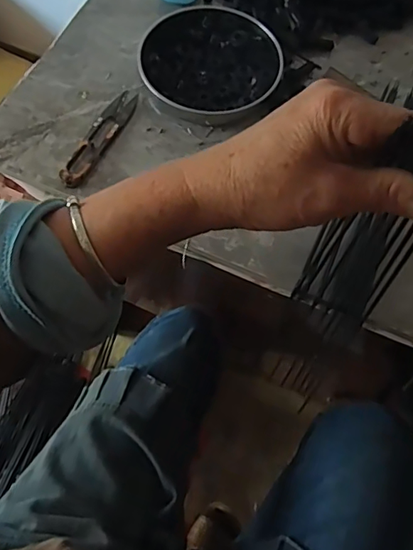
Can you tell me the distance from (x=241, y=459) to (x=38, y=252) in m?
0.96

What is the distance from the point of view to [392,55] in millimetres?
525

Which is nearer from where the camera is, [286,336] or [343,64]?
[343,64]

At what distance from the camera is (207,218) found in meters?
0.25

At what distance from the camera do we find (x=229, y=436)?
3.654ft

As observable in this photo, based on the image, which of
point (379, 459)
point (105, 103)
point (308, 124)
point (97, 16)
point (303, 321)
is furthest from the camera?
point (303, 321)

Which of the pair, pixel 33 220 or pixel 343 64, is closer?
pixel 33 220

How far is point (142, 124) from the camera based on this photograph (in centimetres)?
47.2

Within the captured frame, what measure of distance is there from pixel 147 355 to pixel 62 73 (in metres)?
0.34

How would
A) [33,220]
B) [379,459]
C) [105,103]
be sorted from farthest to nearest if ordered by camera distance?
[379,459] → [105,103] → [33,220]

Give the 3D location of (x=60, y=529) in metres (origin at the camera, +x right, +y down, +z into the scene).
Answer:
(-0.135, 0.231, 0.498)

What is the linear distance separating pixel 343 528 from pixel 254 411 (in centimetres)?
57.8

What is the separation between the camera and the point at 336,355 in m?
1.12

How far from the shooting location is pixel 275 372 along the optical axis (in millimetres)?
1123

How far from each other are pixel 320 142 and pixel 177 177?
0.07 meters

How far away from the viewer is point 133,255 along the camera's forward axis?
0.26m

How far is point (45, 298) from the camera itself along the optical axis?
0.806ft

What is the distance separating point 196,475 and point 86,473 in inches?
23.71

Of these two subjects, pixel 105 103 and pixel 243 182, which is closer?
pixel 243 182

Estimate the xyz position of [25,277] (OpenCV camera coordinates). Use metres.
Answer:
(-0.086, 0.000, 0.241)

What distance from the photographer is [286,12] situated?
52.5 centimetres

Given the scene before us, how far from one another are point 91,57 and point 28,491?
0.44 m

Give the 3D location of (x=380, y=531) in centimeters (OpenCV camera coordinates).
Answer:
(17.8, 25.9, 55.1)
